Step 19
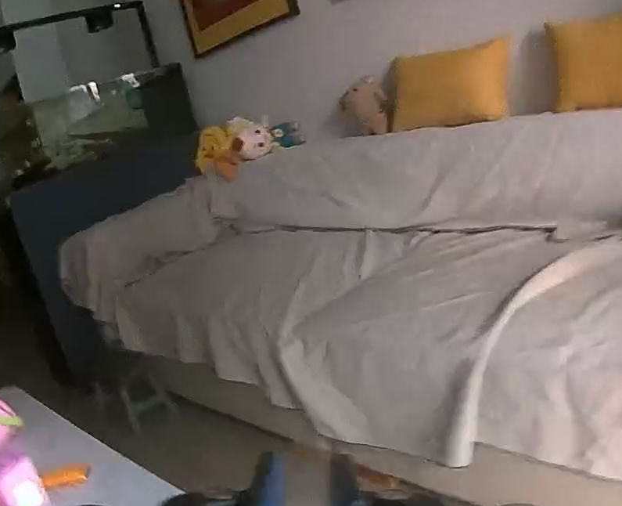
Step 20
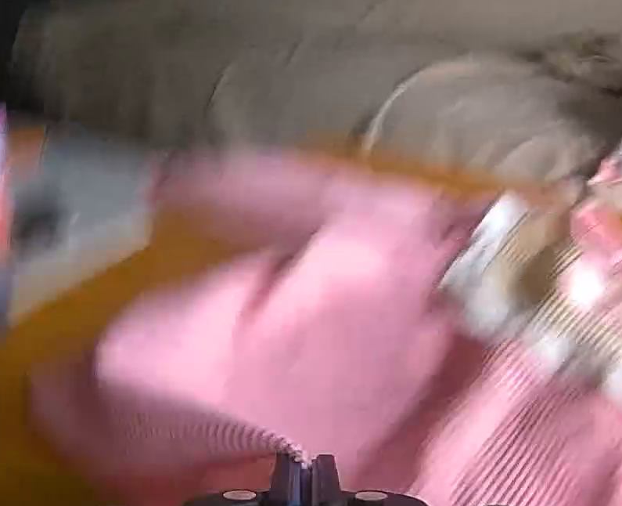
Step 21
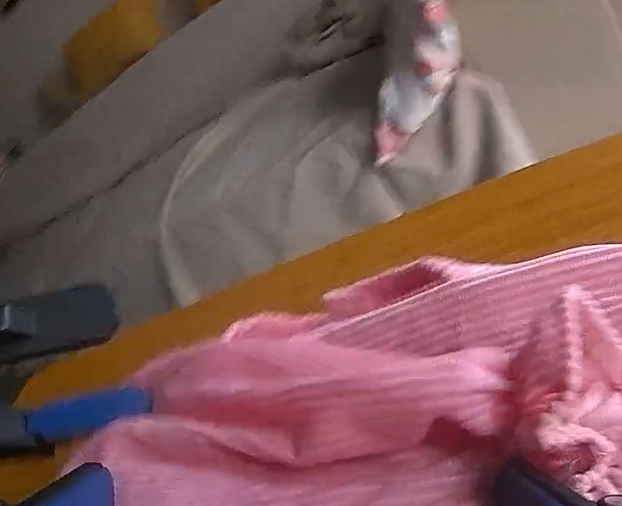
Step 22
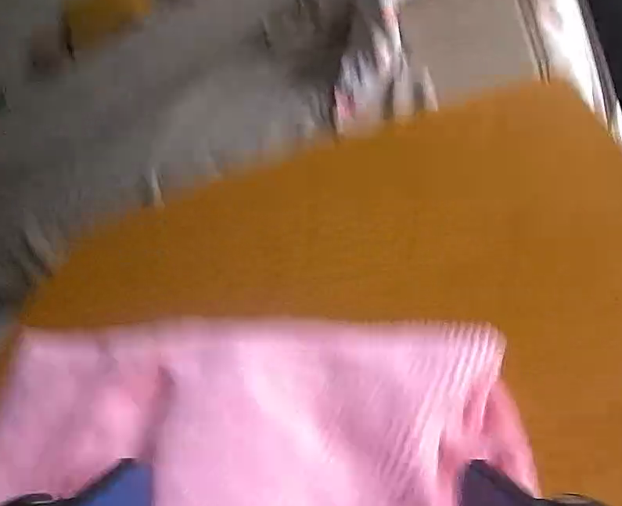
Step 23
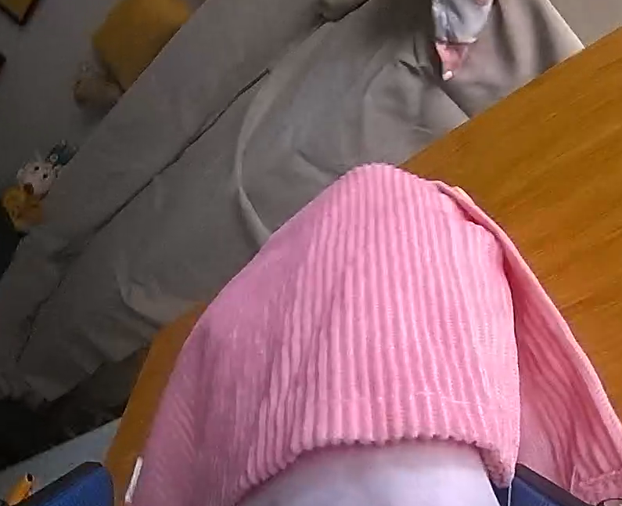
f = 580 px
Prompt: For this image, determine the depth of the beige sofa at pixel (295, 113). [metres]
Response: 1.06 m.

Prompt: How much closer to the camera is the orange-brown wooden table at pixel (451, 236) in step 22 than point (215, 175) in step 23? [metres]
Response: 0.86 m.

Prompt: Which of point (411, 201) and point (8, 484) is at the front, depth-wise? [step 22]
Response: Point (8, 484).

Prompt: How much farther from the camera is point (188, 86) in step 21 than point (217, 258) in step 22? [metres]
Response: 1.14 m.

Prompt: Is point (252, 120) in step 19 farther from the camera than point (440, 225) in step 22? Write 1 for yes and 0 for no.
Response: 1

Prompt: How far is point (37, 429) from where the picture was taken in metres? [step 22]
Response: 0.23 m.

